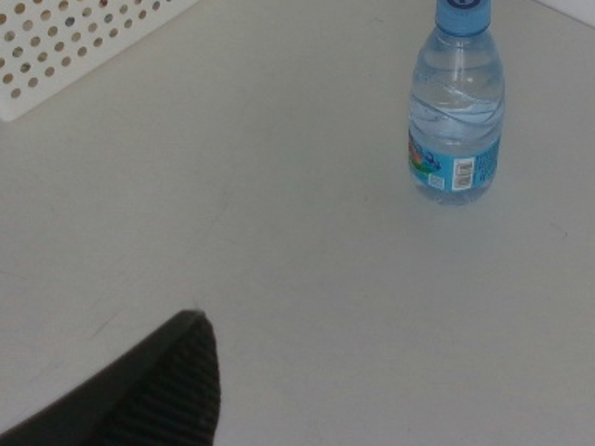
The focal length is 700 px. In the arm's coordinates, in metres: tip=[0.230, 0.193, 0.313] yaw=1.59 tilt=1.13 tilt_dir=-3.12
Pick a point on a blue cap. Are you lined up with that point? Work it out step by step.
Blue cap: pixel (465, 5)
Spot straight below the gripper: below the picture
Gap right in the picture ≈ 0.032 m
Gap up in the picture ≈ 0.292 m
Picture right, in the arm's axes = (cos(yaw), sin(yaw)) = (cos(1.59), sin(1.59)) = (-0.019, 1.000)
Picture up, in the arm's axes = (-sin(yaw), cos(yaw)) = (-1.000, -0.019)
Move = gap right × picture right + gap up × picture up = 0.032 × (-0.019, 1.000) + 0.292 × (-1.000, -0.019) = (-0.293, 0.026) m
Target = tip + move = (0.230, 0.193) + (-0.293, 0.026) = (-0.063, 0.219) m
Length of the move = √((-0.293)² + 0.026²) = 0.294 m
Lined up (within 0.02 m)? 0.294 ≥ 0.02, so no
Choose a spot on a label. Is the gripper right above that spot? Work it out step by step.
Label: pixel (454, 170)
Spot straight below the gripper: below the picture
Gap right in the picture ≈ 0.031 m
Gap up in the picture ≈ 0.273 m
Picture right, in the arm's axes = (cos(yaw), sin(yaw)) = (cos(1.59), sin(1.59)) = (-0.019, 1.000)
Picture up, in the arm's axes = (-sin(yaw), cos(yaw)) = (-1.000, -0.019)
Move = gap right × picture right + gap up × picture up = 0.031 × (-0.019, 1.000) + 0.273 × (-1.000, -0.019) = (-0.274, 0.026) m
Target = tip + move = (0.230, 0.193) + (-0.274, 0.026) = (-0.044, 0.219) m
Length of the move = √((-0.274)² + 0.026²) = 0.275 m
Lined up (within 0.02 m)? 0.275 ≥ 0.02, so no
